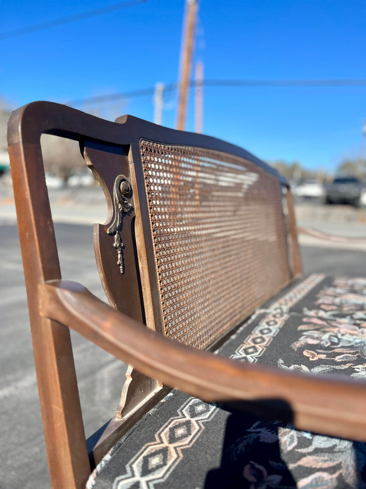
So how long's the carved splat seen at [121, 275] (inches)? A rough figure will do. 17 in.
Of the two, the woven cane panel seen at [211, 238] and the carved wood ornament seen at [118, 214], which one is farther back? The woven cane panel.
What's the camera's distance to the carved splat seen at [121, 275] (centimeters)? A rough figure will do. 83 cm.
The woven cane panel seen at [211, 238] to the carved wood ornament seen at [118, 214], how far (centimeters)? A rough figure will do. 27 cm.
